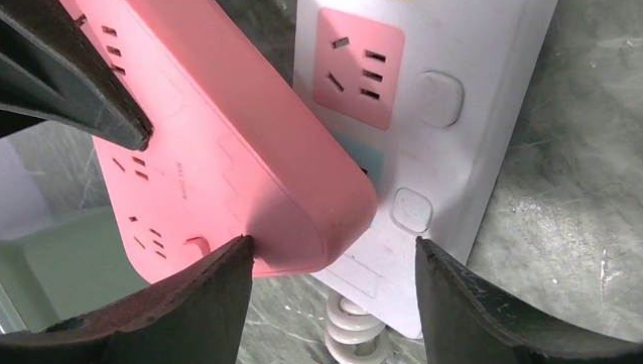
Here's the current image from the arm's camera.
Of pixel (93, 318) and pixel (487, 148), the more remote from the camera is pixel (487, 148).
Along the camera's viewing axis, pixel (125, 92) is 15.0 centimetres out.
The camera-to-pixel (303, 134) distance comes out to 13.9 centimetres.
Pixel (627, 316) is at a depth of 14.4 centimetres.
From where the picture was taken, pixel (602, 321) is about 15.1 centimetres away.
